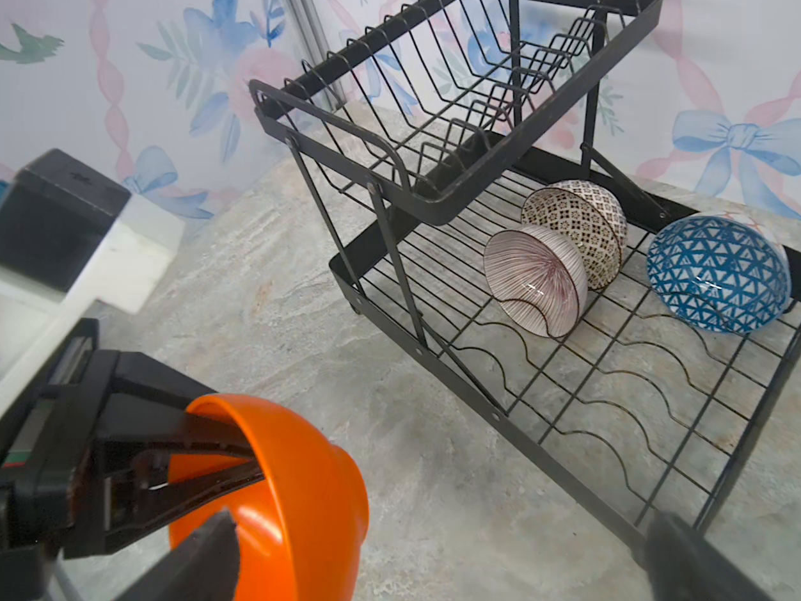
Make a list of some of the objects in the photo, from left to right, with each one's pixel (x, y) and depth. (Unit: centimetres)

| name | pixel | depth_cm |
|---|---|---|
| brown patterned bowl | [536, 274] | 46.3 |
| brown patterned bowl | [565, 210] | 42.3 |
| blue patterned bowl | [717, 272] | 42.8 |

